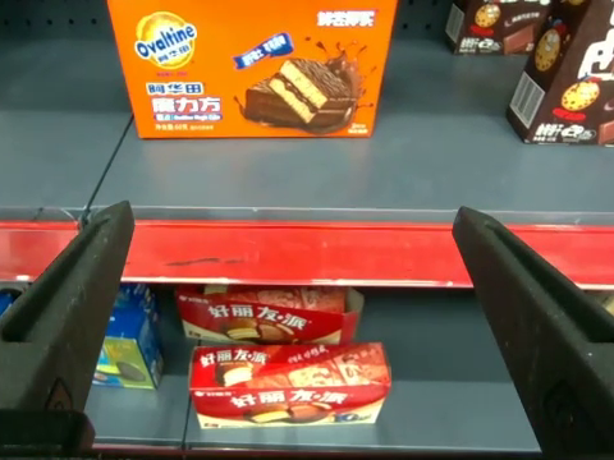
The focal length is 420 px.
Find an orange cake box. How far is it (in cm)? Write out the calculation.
Location: (244, 69)
Opposite edges: (123, 69), (383, 69)
Span in the image = 383 - 123 = 260 px
Real span: about 18.1 cm
Distance from the camera = focal length * real span / span in the image = 420 * 18.1 / 260 = 29.2 cm
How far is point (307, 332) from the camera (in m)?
0.603
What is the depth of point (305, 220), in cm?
28.1
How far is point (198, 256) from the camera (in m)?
0.266
